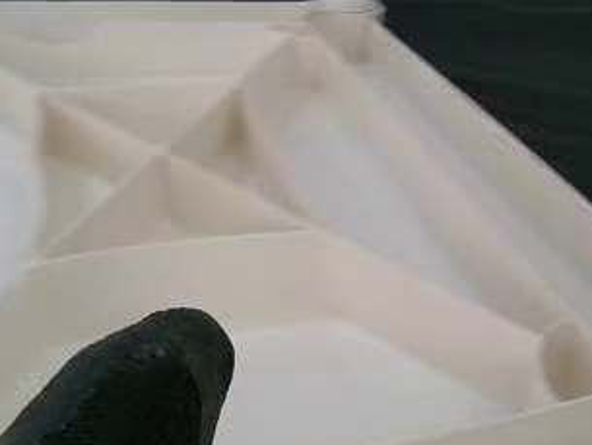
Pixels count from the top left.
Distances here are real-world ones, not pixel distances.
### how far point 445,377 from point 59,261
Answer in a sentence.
It comes to 13.2 centimetres.

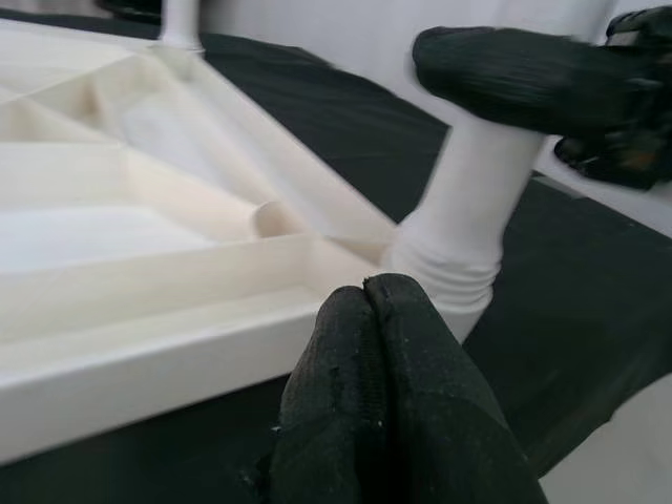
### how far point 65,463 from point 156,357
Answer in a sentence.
It comes to 4.0 centimetres.

